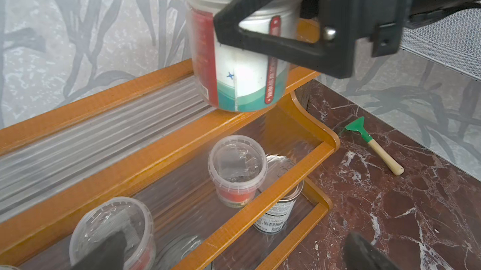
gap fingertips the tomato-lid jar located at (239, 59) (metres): 0.111
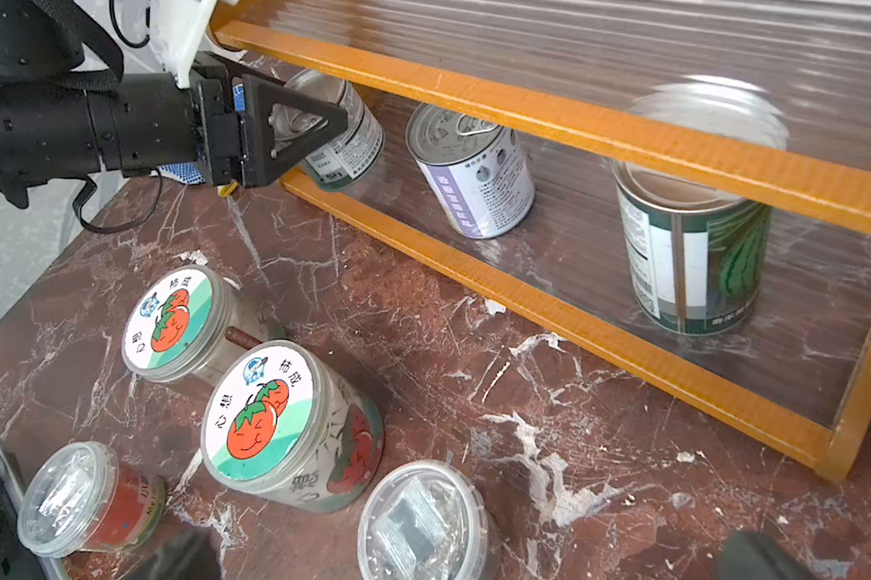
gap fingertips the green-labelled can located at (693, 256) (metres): 0.198
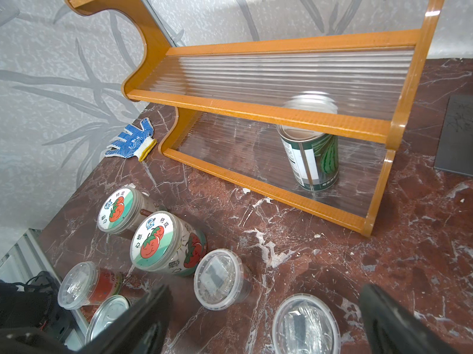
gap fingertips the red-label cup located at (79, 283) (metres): 0.419
